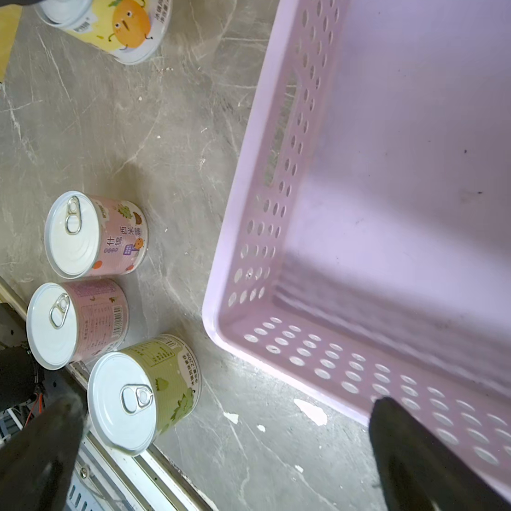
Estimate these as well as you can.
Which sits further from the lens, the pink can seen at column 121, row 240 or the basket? the pink can
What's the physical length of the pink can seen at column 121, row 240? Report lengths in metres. ~0.098 m
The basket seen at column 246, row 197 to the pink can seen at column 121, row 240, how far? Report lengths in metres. ~0.151 m
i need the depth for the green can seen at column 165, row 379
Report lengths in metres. ~0.246 m
